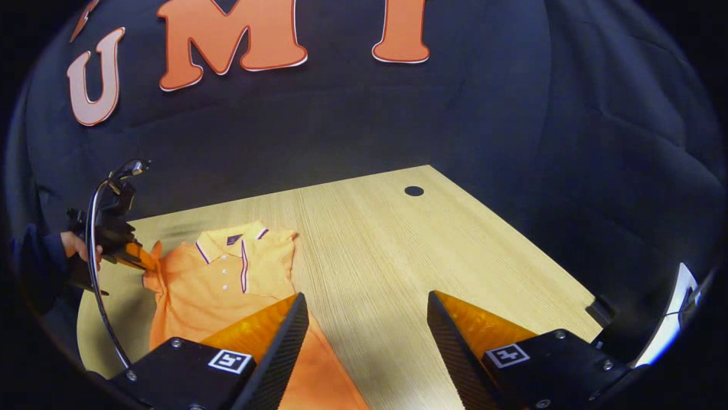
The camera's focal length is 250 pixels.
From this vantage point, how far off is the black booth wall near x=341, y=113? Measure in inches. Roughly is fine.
22 inches.
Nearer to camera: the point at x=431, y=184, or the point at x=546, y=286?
The point at x=546, y=286 is in front.
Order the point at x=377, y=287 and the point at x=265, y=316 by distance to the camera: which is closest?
I'd say the point at x=265, y=316.
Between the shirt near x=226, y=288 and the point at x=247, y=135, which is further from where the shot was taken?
I'd go with the point at x=247, y=135.
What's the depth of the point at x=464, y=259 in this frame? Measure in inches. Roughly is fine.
16 inches.
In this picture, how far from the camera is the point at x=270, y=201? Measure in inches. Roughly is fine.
Roughly 24 inches from the viewpoint.
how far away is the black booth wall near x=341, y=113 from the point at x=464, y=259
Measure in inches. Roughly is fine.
My estimate is 18 inches.
